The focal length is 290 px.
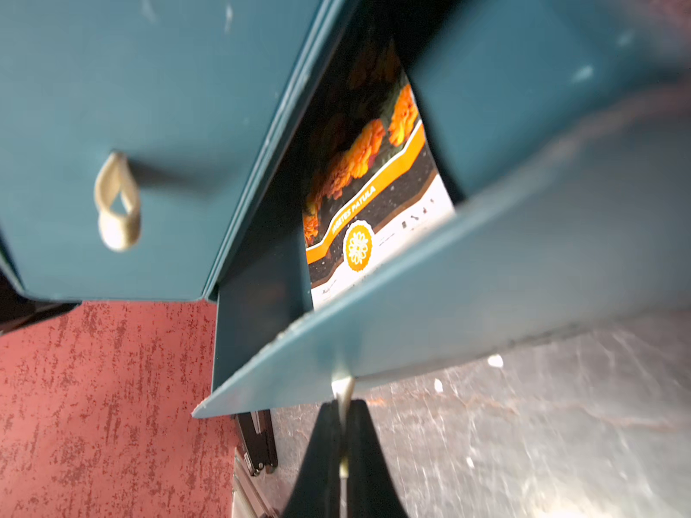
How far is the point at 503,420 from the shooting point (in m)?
0.17

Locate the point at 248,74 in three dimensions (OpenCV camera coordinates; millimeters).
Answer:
(-23, -40, 66)

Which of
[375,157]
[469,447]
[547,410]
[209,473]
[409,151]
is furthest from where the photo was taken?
[209,473]

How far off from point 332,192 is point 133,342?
585 millimetres

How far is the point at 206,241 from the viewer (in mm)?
117

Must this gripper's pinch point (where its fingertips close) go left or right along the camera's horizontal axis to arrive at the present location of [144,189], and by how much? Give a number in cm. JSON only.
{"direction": "left", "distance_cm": 6.1}

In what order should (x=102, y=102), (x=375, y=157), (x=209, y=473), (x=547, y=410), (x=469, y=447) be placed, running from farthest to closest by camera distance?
(x=209, y=473), (x=469, y=447), (x=547, y=410), (x=375, y=157), (x=102, y=102)

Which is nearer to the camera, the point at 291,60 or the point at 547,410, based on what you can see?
the point at 291,60

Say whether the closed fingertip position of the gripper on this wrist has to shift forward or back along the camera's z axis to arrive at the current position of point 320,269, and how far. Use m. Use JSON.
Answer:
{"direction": "forward", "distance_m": 0.081}

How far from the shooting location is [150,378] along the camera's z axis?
0.56 m

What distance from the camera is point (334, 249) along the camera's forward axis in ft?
0.53

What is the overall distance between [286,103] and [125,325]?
0.64 m

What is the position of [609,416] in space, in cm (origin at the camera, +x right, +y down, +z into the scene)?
(11.8, 6.6, 13.3)

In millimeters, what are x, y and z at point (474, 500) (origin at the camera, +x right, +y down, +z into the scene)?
(79, 137, 180)

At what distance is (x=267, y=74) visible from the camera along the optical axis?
0.219ft

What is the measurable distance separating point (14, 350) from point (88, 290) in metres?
0.55

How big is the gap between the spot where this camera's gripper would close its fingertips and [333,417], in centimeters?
1.4

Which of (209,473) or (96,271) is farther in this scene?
(209,473)

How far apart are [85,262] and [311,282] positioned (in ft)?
0.36

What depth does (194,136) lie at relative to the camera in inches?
3.01

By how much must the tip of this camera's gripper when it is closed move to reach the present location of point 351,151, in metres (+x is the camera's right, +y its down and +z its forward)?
(0.004, -0.101, 0.053)

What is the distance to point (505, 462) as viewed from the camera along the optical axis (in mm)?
167

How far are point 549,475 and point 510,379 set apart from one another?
0.04 meters

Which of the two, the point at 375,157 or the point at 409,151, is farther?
the point at 375,157

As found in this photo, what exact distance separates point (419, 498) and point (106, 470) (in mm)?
587

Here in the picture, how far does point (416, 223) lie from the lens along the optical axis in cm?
10.8

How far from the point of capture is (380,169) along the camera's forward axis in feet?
0.42
